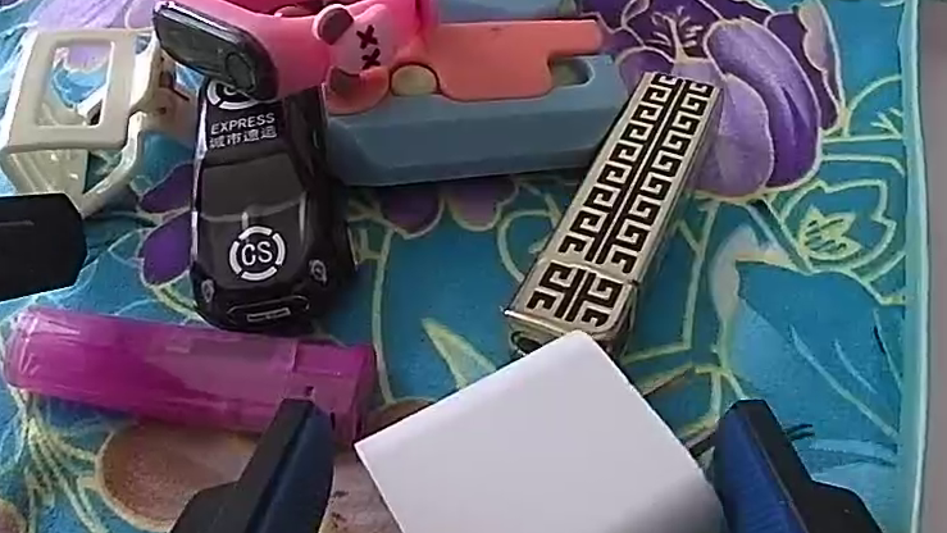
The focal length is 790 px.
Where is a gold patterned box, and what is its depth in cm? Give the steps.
Position in the image: (622, 218)
Edge pixels: (574, 195), (662, 239)
Size in the image = √((662 - 574)² + (239 - 195)²) = 98 px
Real size ≈ 2.0 cm
Depth = focal length × real size / size in the image = 790 × 2.0 / 98 = 16.1 cm
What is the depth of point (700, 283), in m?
0.161
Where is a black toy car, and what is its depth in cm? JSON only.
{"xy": [258, 218], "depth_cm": 15.3}
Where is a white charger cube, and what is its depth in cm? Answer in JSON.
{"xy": [546, 497], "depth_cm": 10.6}
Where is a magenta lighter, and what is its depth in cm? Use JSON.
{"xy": [187, 363], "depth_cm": 14.1}
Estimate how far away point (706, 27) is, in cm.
22.0
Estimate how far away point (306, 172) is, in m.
0.159
